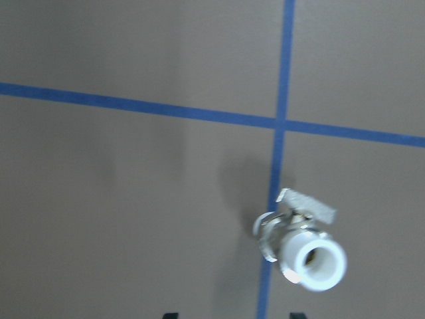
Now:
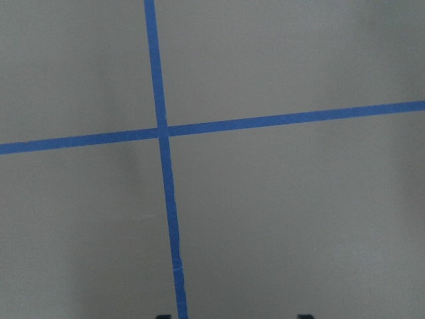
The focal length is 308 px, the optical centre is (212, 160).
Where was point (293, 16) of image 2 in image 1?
out of view
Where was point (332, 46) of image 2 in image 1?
[36, 10]
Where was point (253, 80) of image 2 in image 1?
out of view
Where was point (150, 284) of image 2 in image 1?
out of view
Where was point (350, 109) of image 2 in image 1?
[43, 91]
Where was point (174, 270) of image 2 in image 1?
out of view
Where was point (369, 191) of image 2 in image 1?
[46, 193]
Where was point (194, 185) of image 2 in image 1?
out of view
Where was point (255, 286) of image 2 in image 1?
out of view
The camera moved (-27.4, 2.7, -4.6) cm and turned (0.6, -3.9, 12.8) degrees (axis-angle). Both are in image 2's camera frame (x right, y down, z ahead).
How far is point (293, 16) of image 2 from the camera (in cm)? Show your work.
Match in image 1: out of view, so can't triangulate
Depth by eye ≈ 31.0 cm
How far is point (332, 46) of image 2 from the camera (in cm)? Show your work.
Match in image 1: (36, 10)
Lens distortion: small
Corrected for the turn = (36, 10) rotated by (-0.6, 3.9, -12.8) degrees = (37, 58)
Disparity in x = 37 - 332 = -295 px
Pixels from centre = 37 - 212 = -175 px
Depth = (focal length * move right - pixels from centre * move ahead) / disparity = (308 * (-27.4) - (-175) * (-4.6)) / (-295) = (-8439.2 - 805) / (-295) = -9244.2 / (-295) = 31.3 cm
